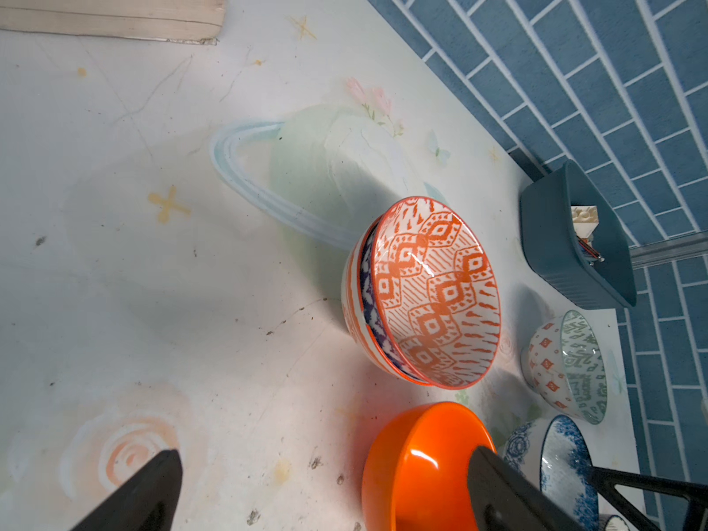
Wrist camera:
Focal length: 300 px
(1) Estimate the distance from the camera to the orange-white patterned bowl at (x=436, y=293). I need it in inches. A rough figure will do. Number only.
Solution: 10
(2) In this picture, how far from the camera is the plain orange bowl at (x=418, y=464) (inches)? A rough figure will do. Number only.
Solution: 9
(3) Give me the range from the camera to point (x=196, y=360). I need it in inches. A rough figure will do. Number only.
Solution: 6
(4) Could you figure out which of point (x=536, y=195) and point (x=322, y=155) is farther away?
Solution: point (x=536, y=195)
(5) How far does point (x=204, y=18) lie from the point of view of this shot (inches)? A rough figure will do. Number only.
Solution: 8
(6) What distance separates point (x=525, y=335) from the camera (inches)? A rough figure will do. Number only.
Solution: 17
